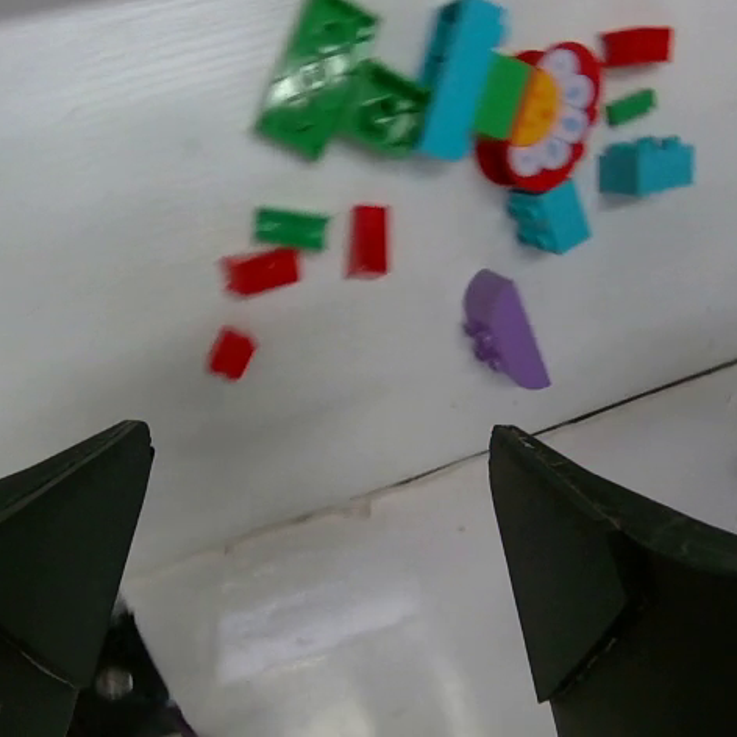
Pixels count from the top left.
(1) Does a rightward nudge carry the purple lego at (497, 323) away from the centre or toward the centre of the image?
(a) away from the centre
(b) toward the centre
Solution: a
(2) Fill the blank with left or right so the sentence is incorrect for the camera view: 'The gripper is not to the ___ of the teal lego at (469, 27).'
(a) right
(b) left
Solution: b
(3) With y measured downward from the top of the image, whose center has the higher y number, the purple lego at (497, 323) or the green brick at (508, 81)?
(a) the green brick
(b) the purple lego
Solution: b
